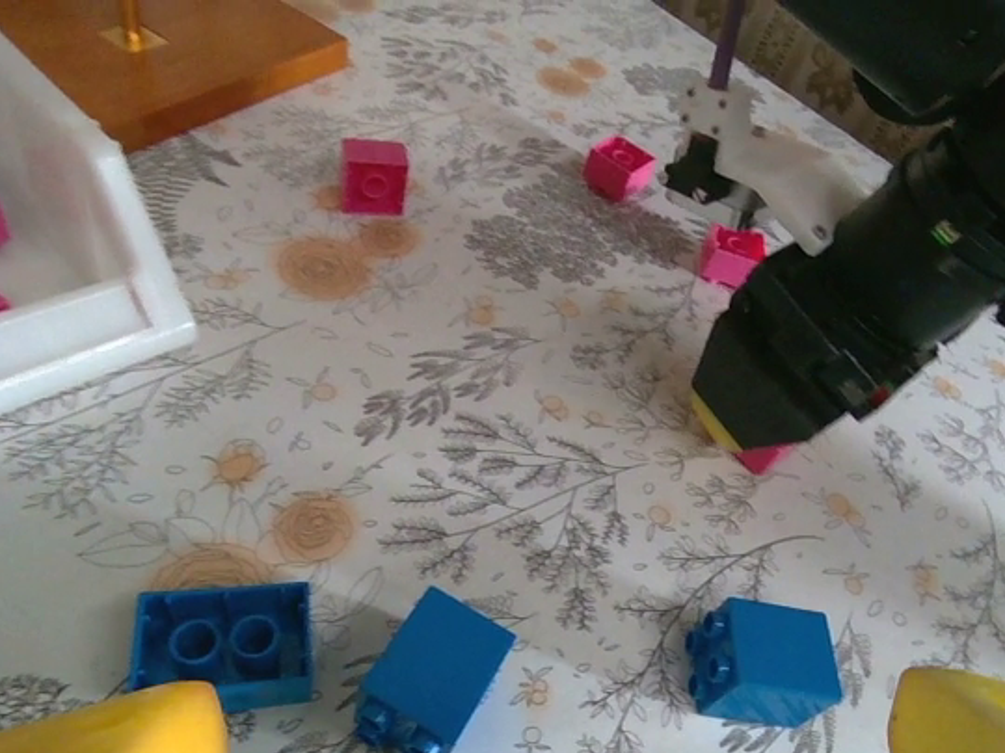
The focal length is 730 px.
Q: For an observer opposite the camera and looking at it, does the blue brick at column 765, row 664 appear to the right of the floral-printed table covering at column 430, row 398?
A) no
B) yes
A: A
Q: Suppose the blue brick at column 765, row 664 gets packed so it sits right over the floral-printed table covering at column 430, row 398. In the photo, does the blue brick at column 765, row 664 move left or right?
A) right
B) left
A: B
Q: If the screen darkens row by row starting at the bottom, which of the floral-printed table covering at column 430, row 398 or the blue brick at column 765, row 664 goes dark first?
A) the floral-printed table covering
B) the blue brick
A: B
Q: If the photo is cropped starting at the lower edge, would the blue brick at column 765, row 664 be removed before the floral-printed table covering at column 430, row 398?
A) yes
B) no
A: A
